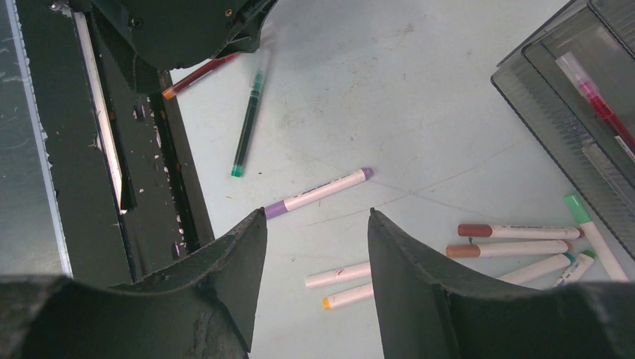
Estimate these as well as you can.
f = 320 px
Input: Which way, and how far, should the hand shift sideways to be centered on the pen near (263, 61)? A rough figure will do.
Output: left by 6cm
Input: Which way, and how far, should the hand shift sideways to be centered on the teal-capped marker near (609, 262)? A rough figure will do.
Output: right by 29cm
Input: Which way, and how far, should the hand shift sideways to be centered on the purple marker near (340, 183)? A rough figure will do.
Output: right by 2cm
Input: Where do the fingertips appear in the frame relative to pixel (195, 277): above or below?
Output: above
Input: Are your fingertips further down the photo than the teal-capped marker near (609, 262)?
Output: nope
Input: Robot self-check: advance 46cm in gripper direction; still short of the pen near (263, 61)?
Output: nope
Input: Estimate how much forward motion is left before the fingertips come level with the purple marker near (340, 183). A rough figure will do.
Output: 12cm
